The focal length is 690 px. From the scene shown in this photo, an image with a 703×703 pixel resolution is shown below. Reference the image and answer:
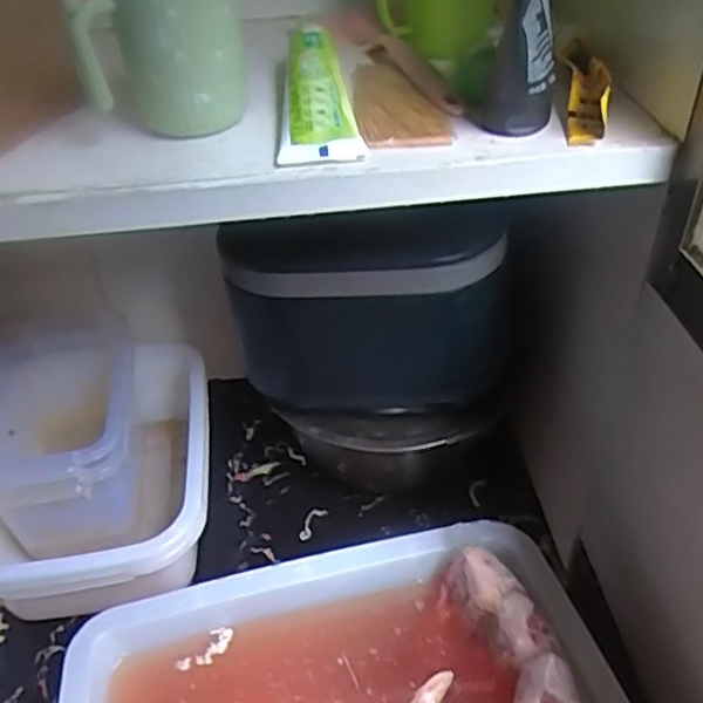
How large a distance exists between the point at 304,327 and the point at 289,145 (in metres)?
0.222

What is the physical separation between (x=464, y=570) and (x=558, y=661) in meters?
0.092

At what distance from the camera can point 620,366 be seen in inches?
22.23

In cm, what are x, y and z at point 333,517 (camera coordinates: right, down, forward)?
(-1.9, 17.7, 74.2)

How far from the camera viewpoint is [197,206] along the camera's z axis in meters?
0.385

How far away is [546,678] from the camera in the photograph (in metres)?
0.472

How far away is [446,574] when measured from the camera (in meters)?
0.559

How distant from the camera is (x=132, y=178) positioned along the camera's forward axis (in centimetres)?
38.7

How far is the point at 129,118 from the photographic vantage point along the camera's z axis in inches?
15.07

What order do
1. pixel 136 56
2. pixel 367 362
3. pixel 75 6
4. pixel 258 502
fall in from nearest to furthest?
pixel 75 6 → pixel 136 56 → pixel 367 362 → pixel 258 502

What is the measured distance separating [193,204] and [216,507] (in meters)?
0.449

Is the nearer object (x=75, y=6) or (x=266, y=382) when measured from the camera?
(x=75, y=6)

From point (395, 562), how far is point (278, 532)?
20.5 cm

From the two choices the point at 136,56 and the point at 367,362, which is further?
the point at 367,362

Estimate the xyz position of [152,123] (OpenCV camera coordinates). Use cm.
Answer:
(-11.2, -12.9, 39.3)

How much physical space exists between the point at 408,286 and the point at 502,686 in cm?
31.0

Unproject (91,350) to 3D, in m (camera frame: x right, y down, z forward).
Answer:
(-0.272, -0.001, 0.729)

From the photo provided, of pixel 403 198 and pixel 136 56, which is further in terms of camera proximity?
pixel 403 198

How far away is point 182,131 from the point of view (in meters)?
0.400

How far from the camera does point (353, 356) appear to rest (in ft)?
2.052

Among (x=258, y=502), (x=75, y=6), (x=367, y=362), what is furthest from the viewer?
(x=258, y=502)

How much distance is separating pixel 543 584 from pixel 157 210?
398 mm

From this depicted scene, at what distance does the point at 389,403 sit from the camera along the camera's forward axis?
2.142 feet
